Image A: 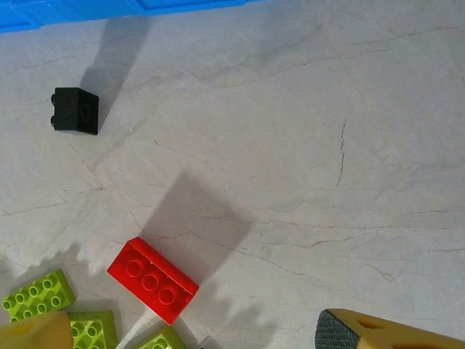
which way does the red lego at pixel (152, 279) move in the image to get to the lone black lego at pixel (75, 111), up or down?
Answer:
up
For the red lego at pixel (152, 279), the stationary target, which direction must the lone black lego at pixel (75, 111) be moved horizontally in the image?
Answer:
right
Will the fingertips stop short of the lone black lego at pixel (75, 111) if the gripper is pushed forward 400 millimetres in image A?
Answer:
no
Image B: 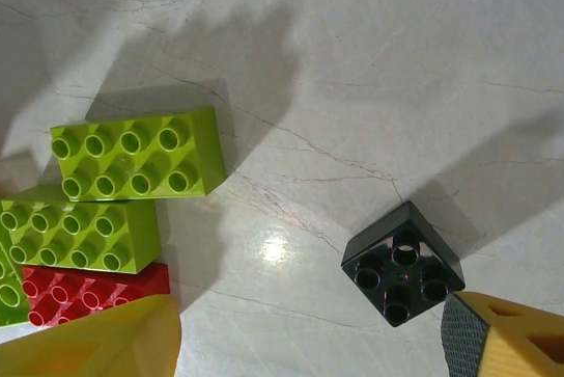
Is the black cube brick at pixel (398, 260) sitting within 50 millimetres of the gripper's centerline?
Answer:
yes
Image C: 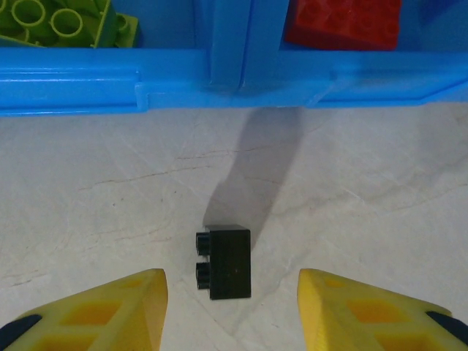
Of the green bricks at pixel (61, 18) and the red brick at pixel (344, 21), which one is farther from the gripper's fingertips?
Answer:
red brick
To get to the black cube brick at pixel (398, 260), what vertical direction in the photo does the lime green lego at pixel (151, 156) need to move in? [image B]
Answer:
down
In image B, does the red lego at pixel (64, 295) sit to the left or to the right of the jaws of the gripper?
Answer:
left
